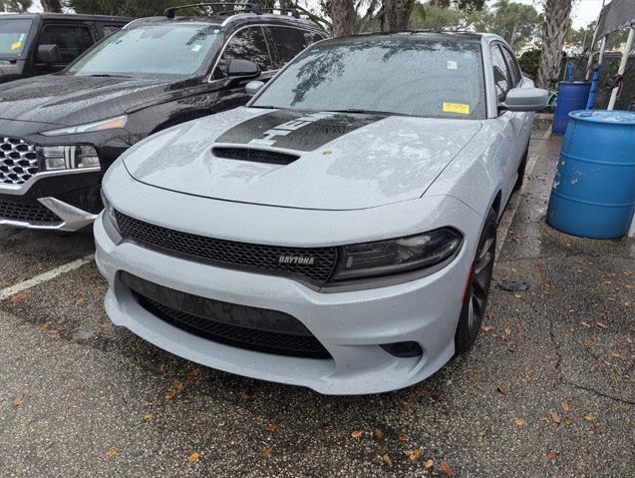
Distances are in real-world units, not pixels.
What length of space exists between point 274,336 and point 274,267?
34 cm

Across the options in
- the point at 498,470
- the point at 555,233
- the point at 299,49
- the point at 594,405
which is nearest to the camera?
the point at 498,470

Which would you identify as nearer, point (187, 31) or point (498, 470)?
point (498, 470)

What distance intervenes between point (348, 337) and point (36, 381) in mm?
1711

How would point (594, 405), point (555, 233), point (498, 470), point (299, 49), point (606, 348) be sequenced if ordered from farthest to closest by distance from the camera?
point (299, 49), point (555, 233), point (606, 348), point (594, 405), point (498, 470)

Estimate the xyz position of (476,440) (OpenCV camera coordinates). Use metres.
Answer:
(0.70, 0.88, 2.03)

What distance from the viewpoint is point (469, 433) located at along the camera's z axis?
6.77ft

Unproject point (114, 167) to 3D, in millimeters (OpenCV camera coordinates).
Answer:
(-1100, -388, 2502)

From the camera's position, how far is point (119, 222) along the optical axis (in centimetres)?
225

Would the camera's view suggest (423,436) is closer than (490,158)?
Yes

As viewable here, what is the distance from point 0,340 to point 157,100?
83.1 inches

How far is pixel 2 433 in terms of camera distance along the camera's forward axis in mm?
2064

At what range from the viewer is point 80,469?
1.89 metres

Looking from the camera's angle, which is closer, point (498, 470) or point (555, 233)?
point (498, 470)

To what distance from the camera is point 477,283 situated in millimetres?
2475

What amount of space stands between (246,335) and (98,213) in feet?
6.38

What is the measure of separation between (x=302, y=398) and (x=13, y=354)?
1.66 m

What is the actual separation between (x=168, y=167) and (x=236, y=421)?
4.12 feet

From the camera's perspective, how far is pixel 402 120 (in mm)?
2768

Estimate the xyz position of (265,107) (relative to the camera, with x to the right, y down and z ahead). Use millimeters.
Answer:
(-374, -950, 3342)

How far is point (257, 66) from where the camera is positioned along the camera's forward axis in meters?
4.86

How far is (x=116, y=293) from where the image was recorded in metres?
2.29

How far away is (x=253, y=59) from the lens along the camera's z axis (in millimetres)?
5070
